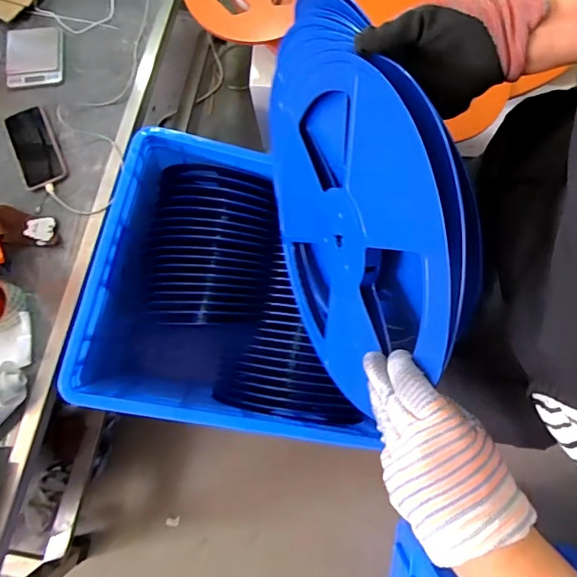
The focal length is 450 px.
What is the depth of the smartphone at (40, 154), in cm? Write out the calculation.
Edges: (26, 109), (54, 185)
True size across the view ≈ 15.3 cm
Apparent size = √((54 - 26)² + (185 - 109)²) = 81 px
Distance = focal length × true size / apparent size = 450 × 15.3 / 81 = 85.0 cm
